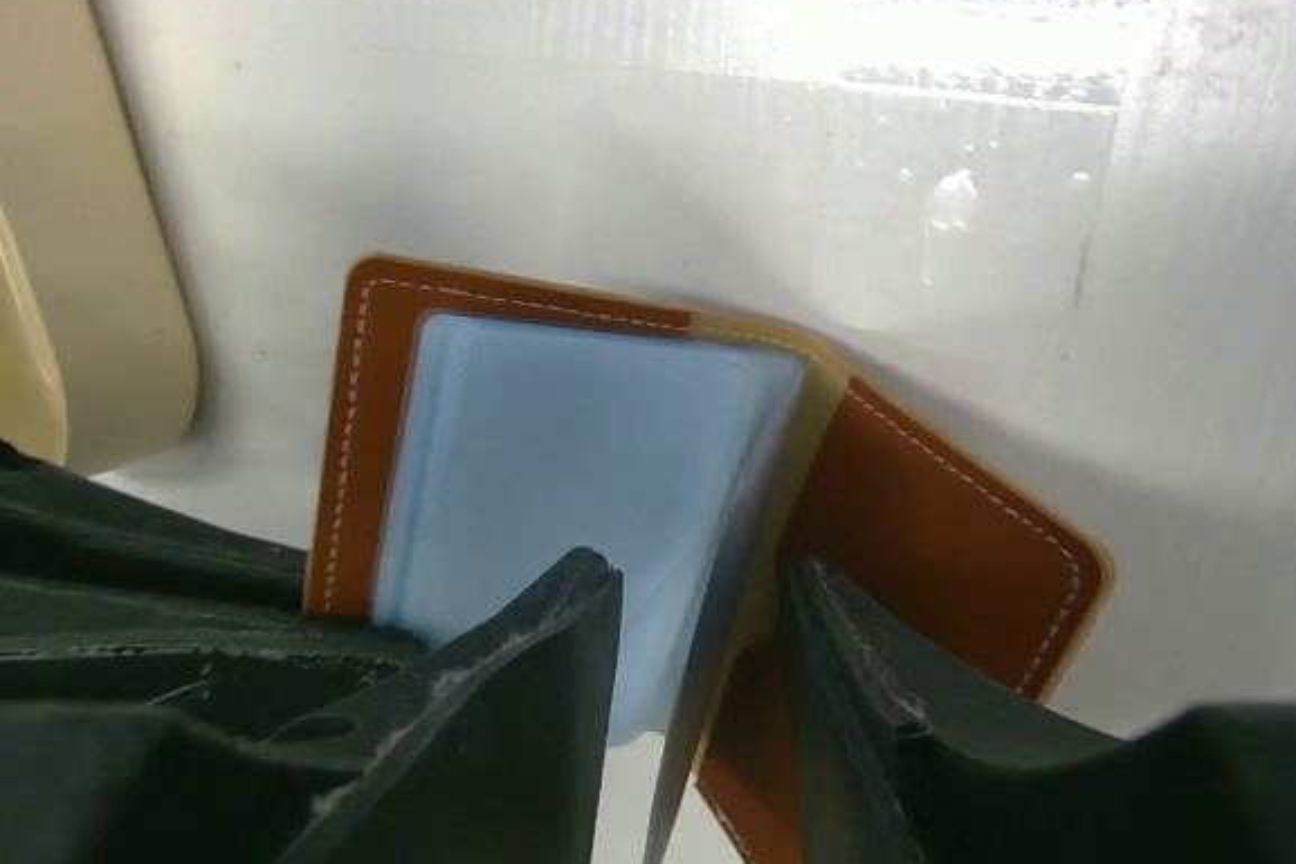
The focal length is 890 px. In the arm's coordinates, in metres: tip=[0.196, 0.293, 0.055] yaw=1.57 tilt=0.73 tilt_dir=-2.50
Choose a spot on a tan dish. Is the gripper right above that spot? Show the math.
Tan dish: at (97, 342)
Spot straight below the gripper: (748, 537)
Gap right in the image ~ -0.194 m
Gap up in the image ~ 0.021 m
Image right, in the arm's axes = (cos(yaw), sin(yaw)) = (cos(1.57), sin(1.57)) = (0.001, 1.000)
Image up, in the arm's axes = (-sin(yaw), cos(yaw)) = (-1.000, 0.001)
Move = gap right * image right + gap up * image up = -0.194 * (0.001, 1.000) + 0.021 * (-1.000, 0.001) = (-0.021, -0.194) m
Target = tip + move = (0.196, 0.293) + (-0.021, -0.194) = (0.175, 0.099) m
Distance to move = sqrt((-0.021)**2 + (-0.194)**2) = 0.195 m
Lined up (within 0.02 m)? 0.195 >= 0.02, so no
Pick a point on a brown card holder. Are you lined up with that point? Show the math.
Brown card holder: at (960, 555)
Spot straight below the gripper: (748, 537)
Gap right in the image ~ 0.038 m
Gap up in the image ~ 0.001 m
Image right, in the arm's axes = (cos(yaw), sin(yaw)) = (cos(1.57), sin(1.57)) = (0.001, 1.000)
Image up, in the arm's axes = (-sin(yaw), cos(yaw)) = (-1.000, 0.001)
Move = gap right * image right + gap up * image up = 0.038 * (0.001, 1.000) + 0.001 * (-1.000, 0.001) = (-0.001, 0.038) m
Target = tip + move = (0.196, 0.293) + (-0.001, 0.038) = (0.195, 0.331) m
Distance to move = sqrt((-0.001)**2 + 0.038**2) = 0.038 m
Lined up (within 0.02 m)? 0.038 >= 0.02, so no
